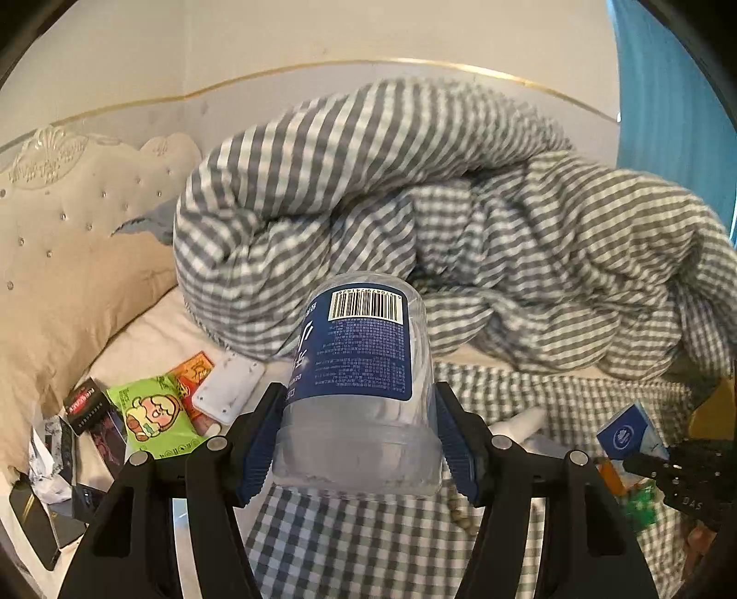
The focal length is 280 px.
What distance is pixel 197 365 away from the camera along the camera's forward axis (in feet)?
1.23

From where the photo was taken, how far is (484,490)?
6.0cm

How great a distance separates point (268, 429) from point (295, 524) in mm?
195

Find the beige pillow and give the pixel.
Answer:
[65,286]

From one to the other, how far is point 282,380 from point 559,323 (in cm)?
41.1

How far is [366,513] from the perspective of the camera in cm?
22.9

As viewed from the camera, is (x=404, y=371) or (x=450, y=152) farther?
(x=450, y=152)

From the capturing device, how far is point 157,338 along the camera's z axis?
1.395ft

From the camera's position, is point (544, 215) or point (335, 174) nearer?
point (335, 174)

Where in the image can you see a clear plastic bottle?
(364,364)

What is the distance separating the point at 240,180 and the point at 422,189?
0.20 metres

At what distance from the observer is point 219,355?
0.40 metres

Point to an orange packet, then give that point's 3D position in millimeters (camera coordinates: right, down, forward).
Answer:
[196, 378], at (-230, 89, 351)

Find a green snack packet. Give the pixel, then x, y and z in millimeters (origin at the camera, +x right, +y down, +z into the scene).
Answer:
[152, 417], at (-236, 117, 249)

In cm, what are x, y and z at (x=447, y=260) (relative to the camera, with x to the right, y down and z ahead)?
(12.1, -7.5, 36.8)

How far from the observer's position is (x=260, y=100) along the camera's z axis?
0.94 meters

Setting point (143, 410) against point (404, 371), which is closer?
point (404, 371)

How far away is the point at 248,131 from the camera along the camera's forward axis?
20.0 cm

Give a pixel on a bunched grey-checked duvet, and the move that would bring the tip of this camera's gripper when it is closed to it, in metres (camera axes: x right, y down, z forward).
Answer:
(438, 221), offset (0.100, -0.152, 0.201)

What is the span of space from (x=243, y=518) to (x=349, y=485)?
23.3 centimetres

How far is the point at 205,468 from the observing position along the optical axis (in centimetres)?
6.1

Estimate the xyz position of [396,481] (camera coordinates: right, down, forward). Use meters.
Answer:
(0.012, 0.051, 0.077)
